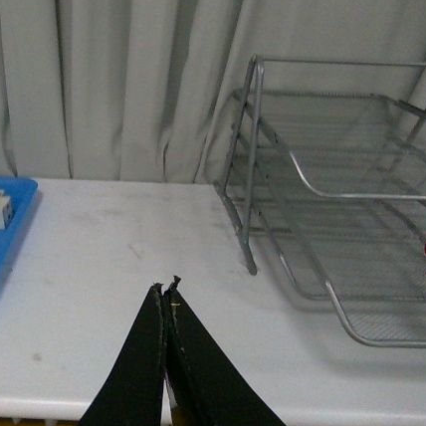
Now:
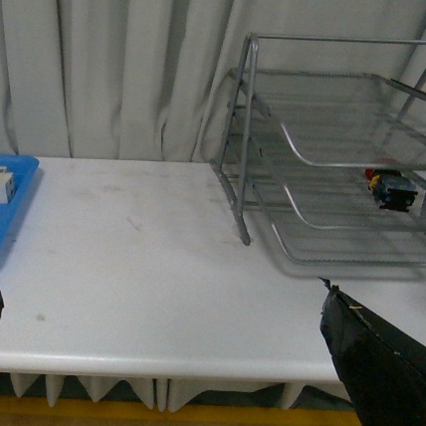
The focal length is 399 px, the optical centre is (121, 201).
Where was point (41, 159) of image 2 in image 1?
[40, 181]
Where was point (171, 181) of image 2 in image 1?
[174, 204]
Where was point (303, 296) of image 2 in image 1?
[314, 332]
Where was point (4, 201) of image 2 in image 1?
[1, 227]
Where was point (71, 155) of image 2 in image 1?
[70, 177]
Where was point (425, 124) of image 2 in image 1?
out of view
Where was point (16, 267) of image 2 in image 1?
[12, 299]
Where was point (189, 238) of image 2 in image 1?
[193, 267]
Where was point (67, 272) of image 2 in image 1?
[65, 305]
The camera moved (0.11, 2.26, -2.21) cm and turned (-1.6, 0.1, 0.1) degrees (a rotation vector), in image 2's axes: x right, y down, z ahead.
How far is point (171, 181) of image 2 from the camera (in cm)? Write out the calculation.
Same point in image 1: (174, 204)
Lens distortion: small
With the camera's turn undone = (174, 204) rotated by (1.6, -0.1, -0.1) degrees = (173, 193)
Disparity in y = 193 - 181 = 12 px
Pixels from centre = 193 - 201 = -8 px
Depth = (focal length * move down - pixels from centre * move ahead) / disparity = (399 * 2.26 - (-8) * (-2.21)) / 12 = (901.74 - 17.68) / 12 = 884.06 / 12 = 73.7 cm
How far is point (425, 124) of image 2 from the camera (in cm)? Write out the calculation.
Same point in image 1: out of view, so can't triangulate
Estimated depth ~ 61.5 cm
